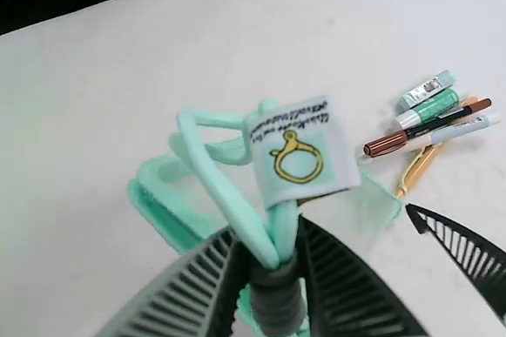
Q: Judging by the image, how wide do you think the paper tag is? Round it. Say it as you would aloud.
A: three centimetres
